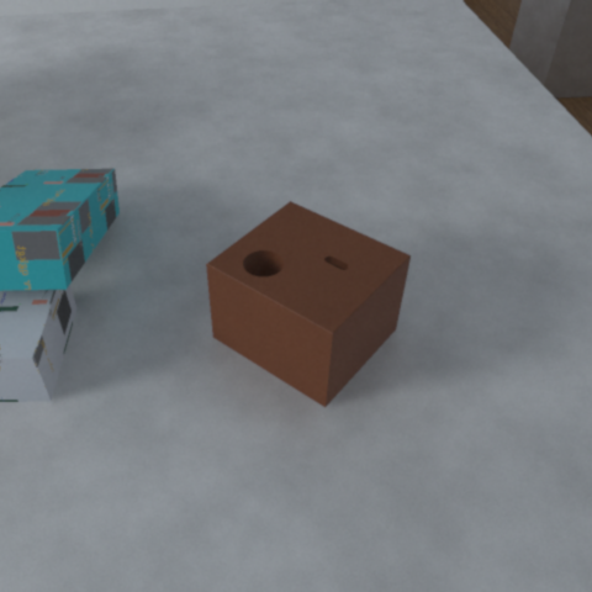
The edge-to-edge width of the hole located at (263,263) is 0.9 in.
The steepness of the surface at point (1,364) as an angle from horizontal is 88°.
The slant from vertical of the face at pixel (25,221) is 70°.
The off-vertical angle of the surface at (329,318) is 90°.
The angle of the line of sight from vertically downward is 46°.
